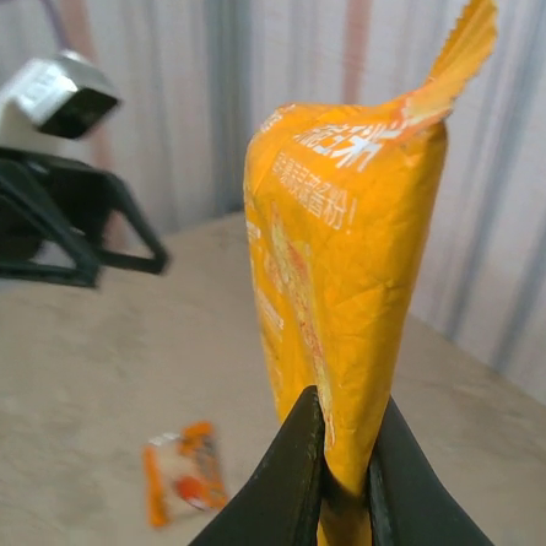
In the wrist camera image, does the shiny yellow-orange snack packet @ x=340, y=178 need to be moved right or left to be at the tiny orange packet @ x=185, y=485?
Left
Is the tiny orange packet @ x=185, y=485 thinner than 0.1 meters across? Return a boolean.
True
If someone dragged the tiny orange packet @ x=185, y=485 to the shiny yellow-orange snack packet @ x=340, y=178, would that drag bring the object closer to the camera or farther from it?
Closer
Using the tiny orange packet @ x=185, y=485 as the origin, is the shiny yellow-orange snack packet @ x=340, y=178 up or down along the image's vertical axis?
Up
